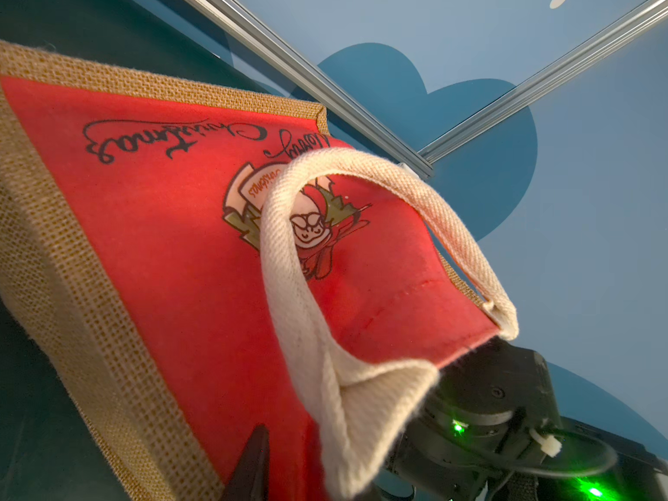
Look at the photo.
My fingers vs the bag at x=127, y=168: how far apart, left to right in centimetres?
Answer:
left 8
in gripper-cam coordinates, is the bag at x=127, y=168 an up move or a down move?
Answer:
up
Along the tool's pointing axis, how far past the tip is the bag at x=127, y=168 in centimetres? Leave out the unit.
Answer:
8
